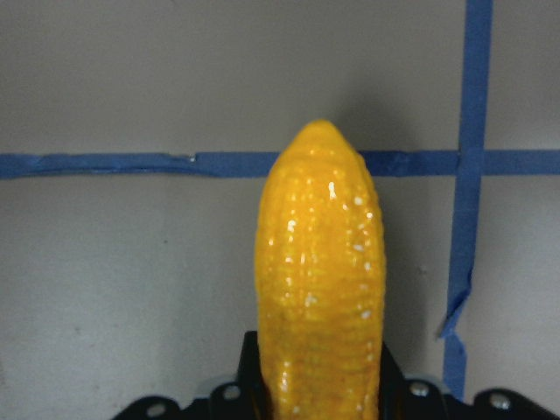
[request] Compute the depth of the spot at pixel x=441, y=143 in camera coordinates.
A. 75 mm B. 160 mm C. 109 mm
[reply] B
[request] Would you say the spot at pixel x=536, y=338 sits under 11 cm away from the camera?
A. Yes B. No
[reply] B
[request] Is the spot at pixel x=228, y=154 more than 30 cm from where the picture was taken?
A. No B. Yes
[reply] A
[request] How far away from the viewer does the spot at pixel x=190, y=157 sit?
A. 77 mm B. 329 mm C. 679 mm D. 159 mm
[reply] D
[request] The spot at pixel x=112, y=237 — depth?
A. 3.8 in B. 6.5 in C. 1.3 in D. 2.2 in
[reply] B
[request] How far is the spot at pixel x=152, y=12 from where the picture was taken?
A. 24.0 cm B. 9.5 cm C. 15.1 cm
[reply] C
